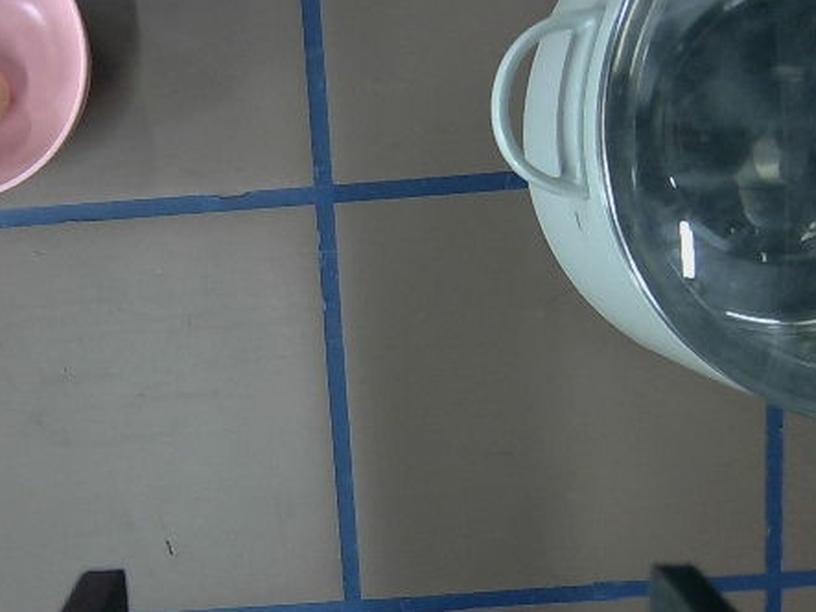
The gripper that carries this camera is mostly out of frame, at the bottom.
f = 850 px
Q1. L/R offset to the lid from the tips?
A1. 0.198 m right

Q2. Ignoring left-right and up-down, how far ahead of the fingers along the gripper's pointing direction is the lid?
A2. 0.265 m

